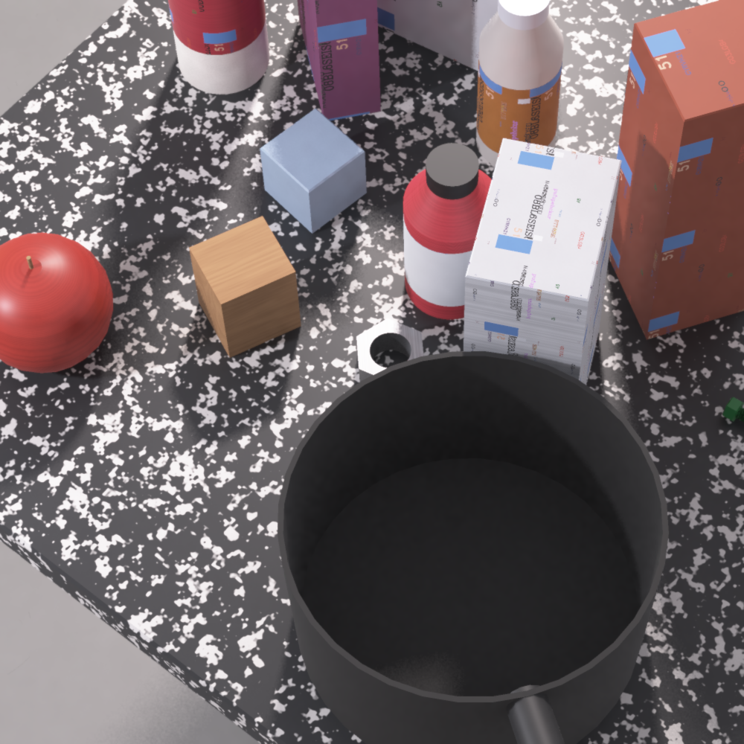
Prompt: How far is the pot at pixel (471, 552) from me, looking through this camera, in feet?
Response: 3.9 ft

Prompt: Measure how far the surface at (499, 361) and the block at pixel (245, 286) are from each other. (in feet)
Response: 0.6 ft

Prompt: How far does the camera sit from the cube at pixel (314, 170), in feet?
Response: 4.1 ft

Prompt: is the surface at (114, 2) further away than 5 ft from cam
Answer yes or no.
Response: yes

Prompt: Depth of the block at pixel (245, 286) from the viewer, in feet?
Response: 4.0 ft

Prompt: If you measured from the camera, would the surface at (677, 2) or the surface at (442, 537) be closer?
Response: the surface at (442, 537)

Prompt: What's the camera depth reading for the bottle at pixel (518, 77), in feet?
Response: 4.0 ft

